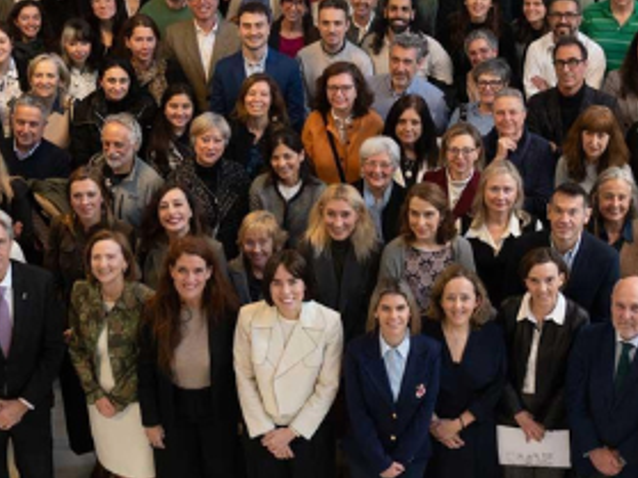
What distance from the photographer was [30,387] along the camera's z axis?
680cm

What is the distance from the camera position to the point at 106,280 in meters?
6.49

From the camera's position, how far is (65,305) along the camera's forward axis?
7340 millimetres

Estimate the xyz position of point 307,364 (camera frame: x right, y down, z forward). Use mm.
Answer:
(-48, 516, 6405)

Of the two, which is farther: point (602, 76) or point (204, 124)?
point (602, 76)

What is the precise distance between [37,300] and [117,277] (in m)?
0.41

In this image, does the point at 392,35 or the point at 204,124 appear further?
the point at 392,35

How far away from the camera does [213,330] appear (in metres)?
6.45

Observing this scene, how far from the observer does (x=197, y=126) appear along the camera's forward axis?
24.1 feet

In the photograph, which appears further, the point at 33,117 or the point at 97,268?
the point at 33,117

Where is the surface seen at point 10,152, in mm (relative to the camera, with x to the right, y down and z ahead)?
(-1590, -448, 7940)

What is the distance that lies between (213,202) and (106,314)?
108 centimetres

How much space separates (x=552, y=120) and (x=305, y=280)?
2.29 m

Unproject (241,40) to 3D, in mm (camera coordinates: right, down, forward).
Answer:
(-448, -1145, 8952)

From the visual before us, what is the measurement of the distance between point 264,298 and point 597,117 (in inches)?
71.6

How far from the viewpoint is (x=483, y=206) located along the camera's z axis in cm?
699

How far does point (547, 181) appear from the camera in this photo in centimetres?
766

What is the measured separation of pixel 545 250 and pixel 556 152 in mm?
1472

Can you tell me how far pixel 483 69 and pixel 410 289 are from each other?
185cm

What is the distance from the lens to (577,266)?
6753 millimetres

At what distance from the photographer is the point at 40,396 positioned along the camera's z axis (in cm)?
683
